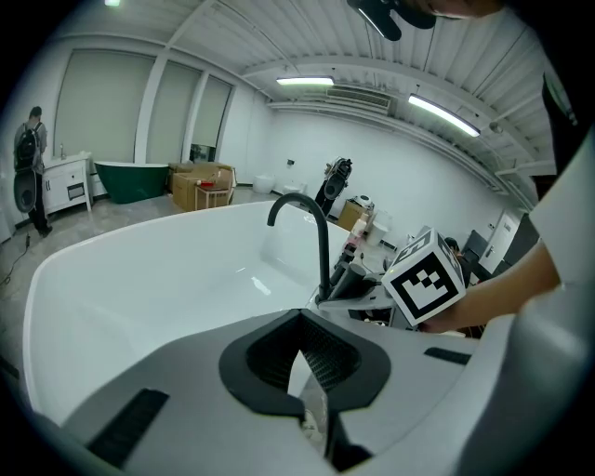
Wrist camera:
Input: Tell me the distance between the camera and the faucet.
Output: I'd say 33 cm.
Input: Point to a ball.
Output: I don't see a ball.
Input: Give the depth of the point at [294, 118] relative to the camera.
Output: The depth is 325 cm.
